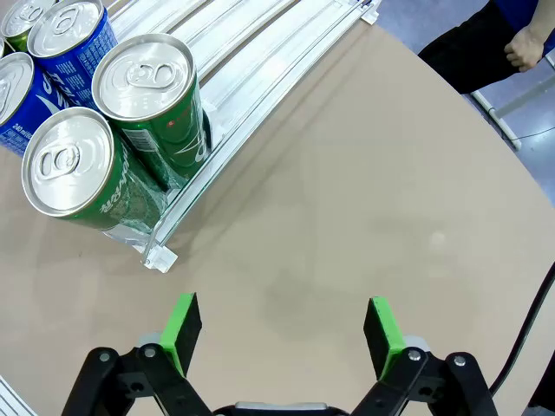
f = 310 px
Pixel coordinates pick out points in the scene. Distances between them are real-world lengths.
(1) Judging from the image, how far is the point at [205, 42] from the point at [353, 296]?
Solution: Looks like 11.5 inches.
(2) Quick one: the point at [42, 402] or the point at [466, 215], which is farther out from the camera?
Solution: The point at [466, 215], it's more distant.
(3) camera to the point at [313, 380] distance pls
Solution: That's 10.1 inches.
(4) The point at [205, 42] or the point at [35, 244]: which one is nearer the camera?
Solution: The nearer one is the point at [35, 244].
(5) Estimate the distance between the camera and the point at [353, 296].
Solution: Somewhere near 10.7 inches.
(6) How far is the point at [314, 165] from me, looking through this camera?
Solution: It's about 11.2 inches away.
